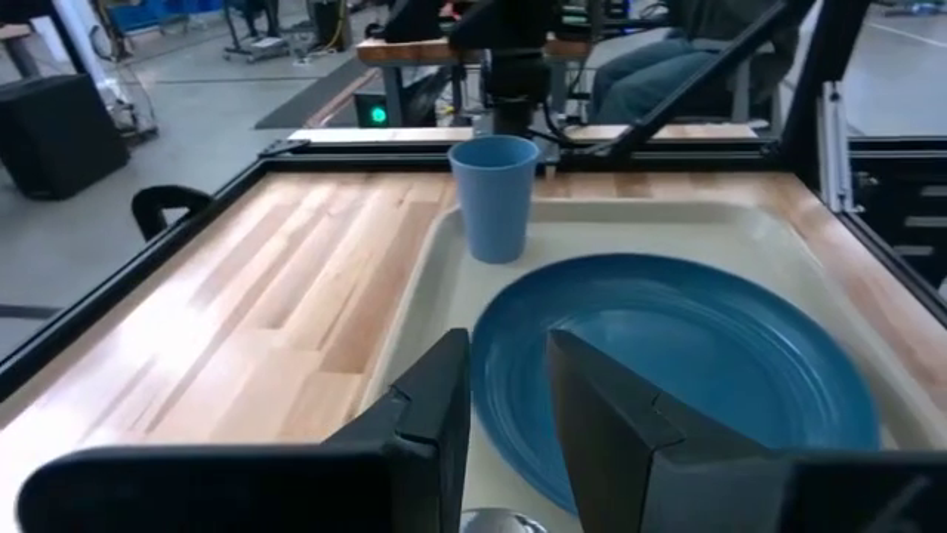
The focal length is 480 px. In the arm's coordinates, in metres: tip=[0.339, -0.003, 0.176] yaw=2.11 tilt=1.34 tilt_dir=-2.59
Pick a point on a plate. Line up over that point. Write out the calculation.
Plate: at (668, 356)
Where the gripper would land: below the image
Error right in the image ≈ 0.119 m
Error up in the image ≈ 0.184 m
Image right, in the arm's axes = (cos(yaw), sin(yaw)) = (cos(2.11), sin(2.11)) = (-0.513, 0.858)
Image up, in the arm's axes = (-sin(yaw), cos(yaw)) = (-0.858, -0.513)
Move = error right × image right + error up × image up = 0.119 × (-0.513, 0.858) + 0.184 × (-0.858, -0.513) = (-0.219, 0.008) m
Goal = tip + move = (0.339, -0.003) + (-0.219, 0.008) = (0.120, 0.005) m
Length of the move = √((-0.219)² + 0.008²) = 0.219 m
Lined up before moving (within 0.02 m)? 0.219 ≥ 0.02, so no
